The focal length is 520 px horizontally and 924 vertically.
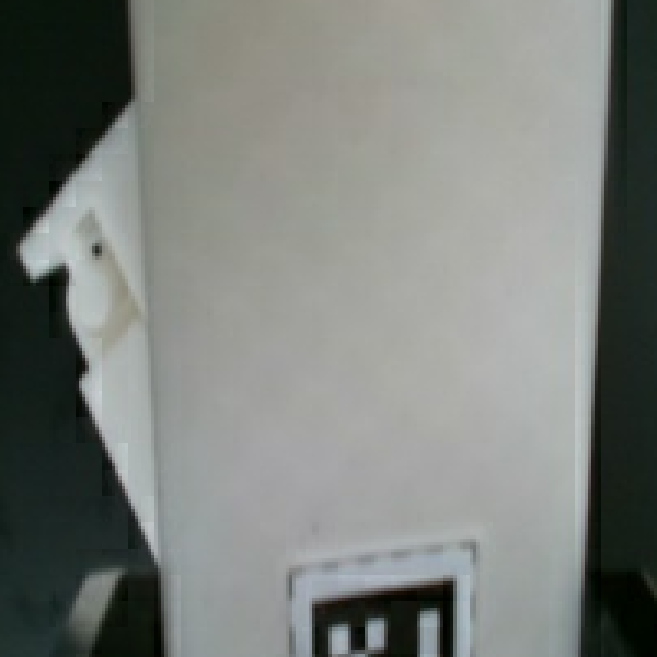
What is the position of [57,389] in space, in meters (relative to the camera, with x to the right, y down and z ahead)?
(-0.116, 0.015, 0.227)

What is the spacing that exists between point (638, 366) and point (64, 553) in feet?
0.907

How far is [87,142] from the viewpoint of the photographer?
0.218 metres

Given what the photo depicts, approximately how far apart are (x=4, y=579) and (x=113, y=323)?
18.2 centimetres

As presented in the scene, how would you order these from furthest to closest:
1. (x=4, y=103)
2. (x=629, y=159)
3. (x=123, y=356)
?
(x=629, y=159) > (x=4, y=103) > (x=123, y=356)

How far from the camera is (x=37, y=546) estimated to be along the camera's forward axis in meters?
0.234

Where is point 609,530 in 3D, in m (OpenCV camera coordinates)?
(0.143, 0.058, 0.262)

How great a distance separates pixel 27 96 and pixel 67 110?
0.015 metres

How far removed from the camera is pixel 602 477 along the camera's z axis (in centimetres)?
25.8

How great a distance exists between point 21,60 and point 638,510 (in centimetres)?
30.8

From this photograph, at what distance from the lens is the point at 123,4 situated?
0.214 m

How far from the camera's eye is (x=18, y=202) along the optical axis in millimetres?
218

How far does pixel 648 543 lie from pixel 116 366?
271mm

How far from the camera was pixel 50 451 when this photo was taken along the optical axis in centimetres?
23.0

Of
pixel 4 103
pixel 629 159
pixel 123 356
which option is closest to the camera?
pixel 123 356

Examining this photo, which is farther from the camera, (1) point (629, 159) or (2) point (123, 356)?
(1) point (629, 159)

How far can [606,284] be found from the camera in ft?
0.815

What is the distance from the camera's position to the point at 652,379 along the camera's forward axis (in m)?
0.256

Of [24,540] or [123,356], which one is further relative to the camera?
[24,540]

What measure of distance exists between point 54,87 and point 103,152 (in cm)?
14.9

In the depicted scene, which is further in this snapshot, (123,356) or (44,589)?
(44,589)

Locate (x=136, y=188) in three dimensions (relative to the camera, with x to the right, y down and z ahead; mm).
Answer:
(-34, -14, 93)

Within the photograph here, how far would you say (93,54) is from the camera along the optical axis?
215 millimetres
